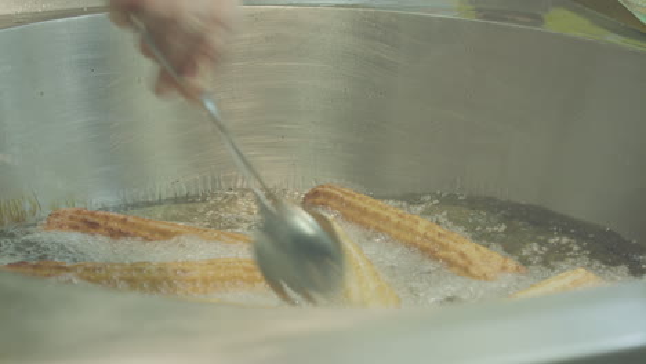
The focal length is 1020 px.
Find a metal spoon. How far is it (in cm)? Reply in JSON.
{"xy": [283, 224], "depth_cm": 69.4}
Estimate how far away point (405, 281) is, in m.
0.811
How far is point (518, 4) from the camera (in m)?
0.942
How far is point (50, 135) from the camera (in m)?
0.912
